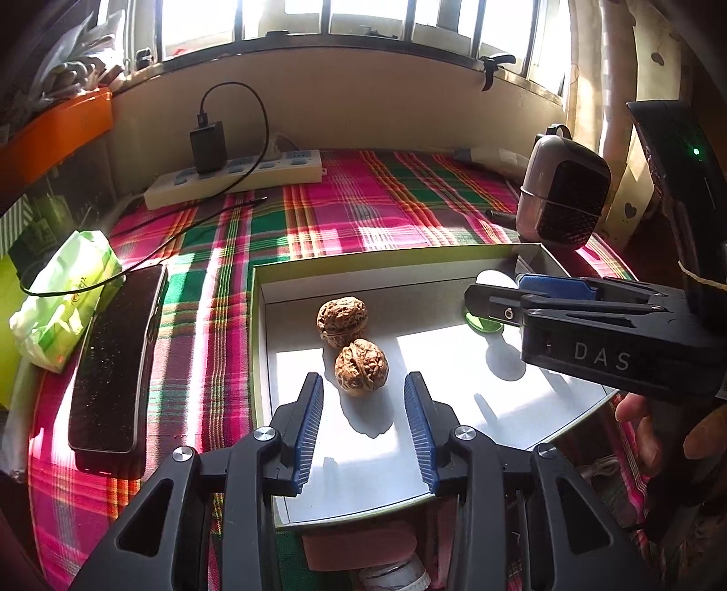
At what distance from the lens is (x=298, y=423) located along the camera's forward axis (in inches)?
3.30

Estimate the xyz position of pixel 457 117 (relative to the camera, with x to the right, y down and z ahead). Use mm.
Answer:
(178, -363, 418)

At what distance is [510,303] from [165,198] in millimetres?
401

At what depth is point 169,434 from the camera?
0.400 feet

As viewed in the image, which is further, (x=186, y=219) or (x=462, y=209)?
(x=462, y=209)

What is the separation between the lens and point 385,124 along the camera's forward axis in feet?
1.363

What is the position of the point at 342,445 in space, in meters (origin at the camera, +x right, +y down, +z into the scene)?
(-0.010, 0.070, 0.131)

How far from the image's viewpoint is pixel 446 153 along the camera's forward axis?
46.9 centimetres

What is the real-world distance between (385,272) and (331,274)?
0.039 meters

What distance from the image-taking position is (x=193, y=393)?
0.142 m

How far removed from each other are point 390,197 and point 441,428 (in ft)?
0.951

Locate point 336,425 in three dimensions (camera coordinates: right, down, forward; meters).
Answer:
(-0.014, 0.061, 0.138)

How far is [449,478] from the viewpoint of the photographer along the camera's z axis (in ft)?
0.210

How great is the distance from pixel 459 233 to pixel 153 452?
31.8cm

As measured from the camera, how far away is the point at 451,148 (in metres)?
0.467

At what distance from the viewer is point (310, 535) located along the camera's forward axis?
0.286 ft

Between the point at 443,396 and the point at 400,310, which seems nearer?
the point at 443,396

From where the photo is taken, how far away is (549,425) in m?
0.140

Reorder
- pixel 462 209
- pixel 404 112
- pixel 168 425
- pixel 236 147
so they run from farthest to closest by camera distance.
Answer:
pixel 404 112 > pixel 236 147 > pixel 462 209 > pixel 168 425

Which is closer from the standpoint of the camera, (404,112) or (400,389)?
(400,389)

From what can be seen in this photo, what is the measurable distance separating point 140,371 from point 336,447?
0.131 metres

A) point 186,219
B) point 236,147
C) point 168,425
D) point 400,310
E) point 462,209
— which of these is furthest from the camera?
point 236,147

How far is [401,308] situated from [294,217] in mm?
151
